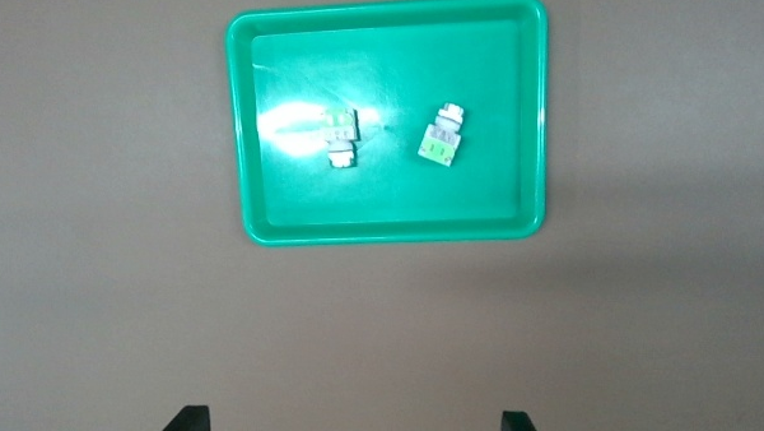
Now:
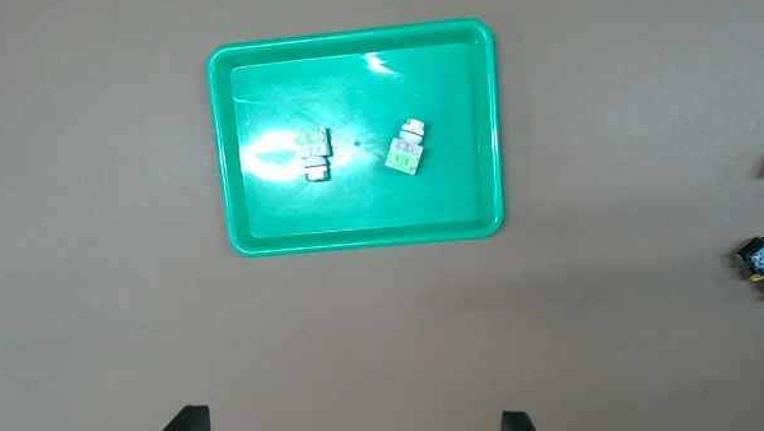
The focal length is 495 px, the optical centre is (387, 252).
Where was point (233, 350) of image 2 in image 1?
[244, 342]
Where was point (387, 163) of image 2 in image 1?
[420, 152]
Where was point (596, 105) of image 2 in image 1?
[656, 97]
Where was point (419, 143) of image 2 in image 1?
[457, 131]
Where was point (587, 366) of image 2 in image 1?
[621, 379]
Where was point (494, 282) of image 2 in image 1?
[528, 286]
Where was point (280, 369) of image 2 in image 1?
[293, 365]
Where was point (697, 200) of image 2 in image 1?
[758, 208]
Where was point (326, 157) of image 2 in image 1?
[353, 141]
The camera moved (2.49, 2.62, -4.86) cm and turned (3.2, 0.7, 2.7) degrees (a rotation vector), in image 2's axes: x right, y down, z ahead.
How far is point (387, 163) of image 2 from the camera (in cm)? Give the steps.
Match in image 1: (420, 152)
Lens distortion: small
Corrected for the turn = (420, 152) rotated by (-3.2, -0.7, -2.7) degrees = (410, 179)
Disparity in x = 410 − 387 = 23 px
Pixels from centre = 410 − 387 = 23 px
Depth = (focal length × move right − pixels from centre × move ahead) / disparity = (495 × 2.49 − 23 × (-4.86)) / 23 = (1232.55 − (-111.78)) / 23 = 1344.33 / 23 = 58.4 cm
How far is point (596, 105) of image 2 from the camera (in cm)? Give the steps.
Match in image 1: (656, 97)
Lens distortion: small
Corrected for the turn = (656, 97) rotated by (-3.2, -0.7, -2.7) degrees = (637, 116)
Disparity in x = 637 − 596 = 41 px
Pixels from centre = 637 − 387 = 250 px
Depth = (focal length × move right − pixels from centre × move ahead) / disparity = (495 × 2.49 − 250 × (-4.86)) / 41 = (1232.55 − (-1215)) / 41 = 2447.55 / 41 = 59.7 cm
